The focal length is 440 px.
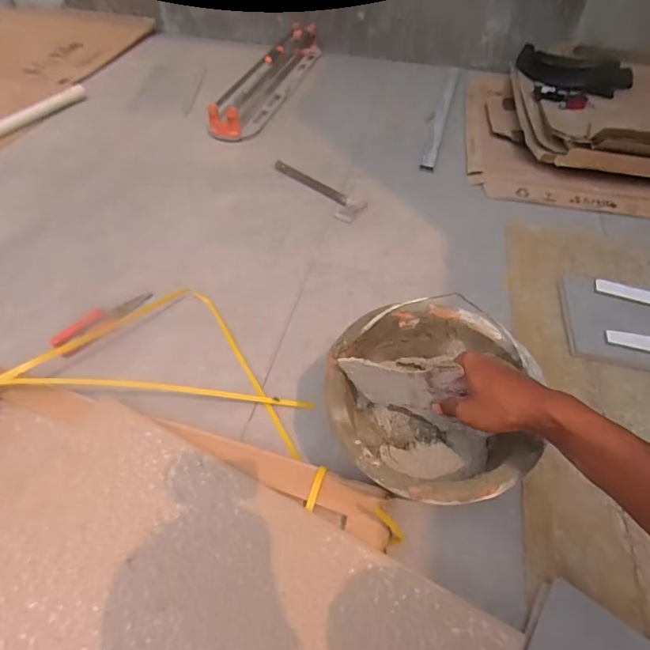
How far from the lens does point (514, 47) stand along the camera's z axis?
145.1 cm

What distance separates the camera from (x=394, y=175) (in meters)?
1.066

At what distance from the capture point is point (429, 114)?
50.34 inches

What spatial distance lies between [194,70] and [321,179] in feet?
2.253

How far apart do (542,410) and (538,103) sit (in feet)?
3.768

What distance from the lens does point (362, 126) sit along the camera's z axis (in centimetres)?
124.5

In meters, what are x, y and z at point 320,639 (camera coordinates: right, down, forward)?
(-0.004, 0.315, 0.445)

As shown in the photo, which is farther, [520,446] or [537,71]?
[537,71]

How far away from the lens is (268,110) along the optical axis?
1293mm

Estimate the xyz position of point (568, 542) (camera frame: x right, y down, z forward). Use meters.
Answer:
(0.297, 0.265, 0.542)

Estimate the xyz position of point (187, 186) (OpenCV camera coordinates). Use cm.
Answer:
(-30.6, -30.9, 99.0)

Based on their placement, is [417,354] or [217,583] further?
[417,354]

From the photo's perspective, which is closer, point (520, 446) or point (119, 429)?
point (520, 446)

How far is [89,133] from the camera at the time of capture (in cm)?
106.9

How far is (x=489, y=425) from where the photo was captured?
41.0cm

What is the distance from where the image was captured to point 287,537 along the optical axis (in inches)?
20.14

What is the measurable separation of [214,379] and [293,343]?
13.9cm

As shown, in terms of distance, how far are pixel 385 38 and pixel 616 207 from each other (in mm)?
1014

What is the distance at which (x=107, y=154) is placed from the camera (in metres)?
1.017

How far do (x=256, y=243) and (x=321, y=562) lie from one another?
1.994 feet

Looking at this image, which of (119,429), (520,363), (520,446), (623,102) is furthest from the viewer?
(623,102)

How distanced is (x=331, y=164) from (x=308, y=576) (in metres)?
0.909

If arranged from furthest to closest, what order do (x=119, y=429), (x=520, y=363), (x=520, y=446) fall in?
(x=119, y=429) > (x=520, y=363) > (x=520, y=446)
